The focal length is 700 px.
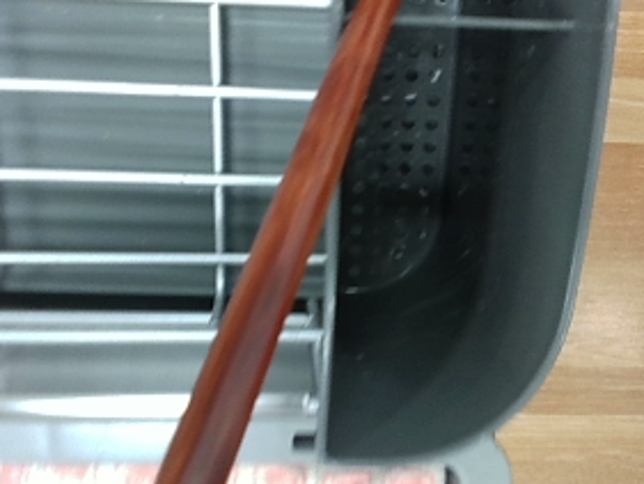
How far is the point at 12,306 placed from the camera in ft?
0.85

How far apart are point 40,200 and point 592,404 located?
268 mm

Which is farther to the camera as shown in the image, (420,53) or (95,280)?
(95,280)

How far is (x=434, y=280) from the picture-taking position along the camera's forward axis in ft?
0.79

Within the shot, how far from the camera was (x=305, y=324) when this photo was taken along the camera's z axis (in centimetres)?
24.4

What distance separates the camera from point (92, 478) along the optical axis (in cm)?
22.2

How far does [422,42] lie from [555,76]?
86mm

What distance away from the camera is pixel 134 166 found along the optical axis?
261 mm

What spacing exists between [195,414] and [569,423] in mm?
296

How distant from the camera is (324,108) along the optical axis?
12.0cm

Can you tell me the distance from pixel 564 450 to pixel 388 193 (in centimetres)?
18.5

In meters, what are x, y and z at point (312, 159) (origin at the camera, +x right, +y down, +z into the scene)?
(-0.001, -0.013, 0.113)

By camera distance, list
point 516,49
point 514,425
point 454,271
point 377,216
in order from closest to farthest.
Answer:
point 516,49 < point 454,271 < point 377,216 < point 514,425

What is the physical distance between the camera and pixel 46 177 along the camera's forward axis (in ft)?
0.80

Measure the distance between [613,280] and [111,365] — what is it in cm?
22.7

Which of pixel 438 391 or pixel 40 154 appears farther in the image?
pixel 40 154

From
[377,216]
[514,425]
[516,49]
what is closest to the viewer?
[516,49]

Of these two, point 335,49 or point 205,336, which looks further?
point 205,336

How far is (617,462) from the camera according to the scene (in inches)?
14.01

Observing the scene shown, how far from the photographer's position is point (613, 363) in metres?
0.34

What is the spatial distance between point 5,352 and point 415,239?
5.66 inches

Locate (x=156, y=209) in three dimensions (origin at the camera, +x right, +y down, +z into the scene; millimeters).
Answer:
(-62, -12, 266)

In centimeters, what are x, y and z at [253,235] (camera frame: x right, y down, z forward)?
(-2.7, -0.3, 27.1)
